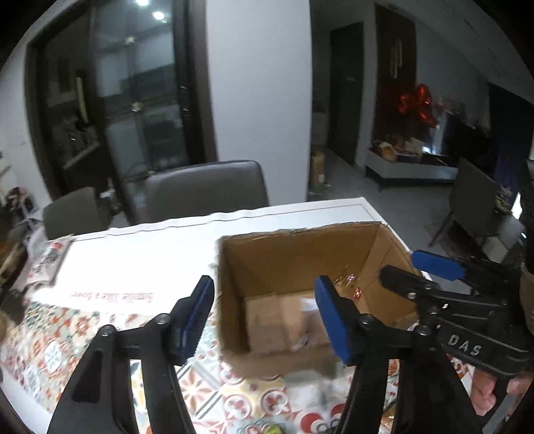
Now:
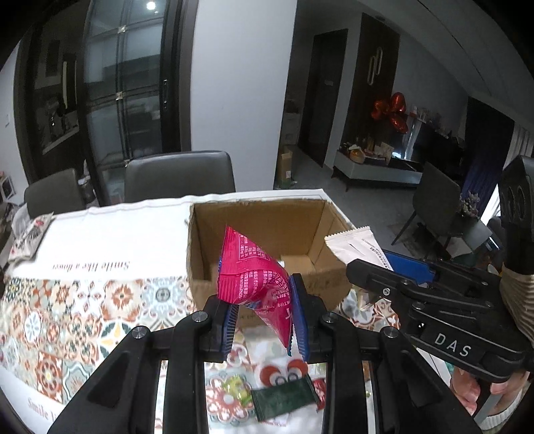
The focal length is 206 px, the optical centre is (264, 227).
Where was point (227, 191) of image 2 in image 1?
[260, 205]
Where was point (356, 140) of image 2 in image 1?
[385, 137]
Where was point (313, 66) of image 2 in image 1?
[333, 63]
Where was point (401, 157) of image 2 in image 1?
[431, 152]
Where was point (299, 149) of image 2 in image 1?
[329, 149]
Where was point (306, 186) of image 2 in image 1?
[342, 191]
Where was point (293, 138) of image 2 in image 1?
[320, 138]
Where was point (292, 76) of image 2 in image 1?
[314, 75]
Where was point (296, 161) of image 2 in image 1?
[328, 164]
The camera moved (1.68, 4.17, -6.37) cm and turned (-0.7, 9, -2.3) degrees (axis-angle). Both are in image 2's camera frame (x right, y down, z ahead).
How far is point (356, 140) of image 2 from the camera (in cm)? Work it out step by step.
Match in image 1: (385, 137)
Lens distortion: too large to triangulate
Depth by eye: about 225.7 cm
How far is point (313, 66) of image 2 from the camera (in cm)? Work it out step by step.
Match in image 1: (333, 63)
Lens distortion: too large to triangulate
Depth by eye: about 243.8 cm
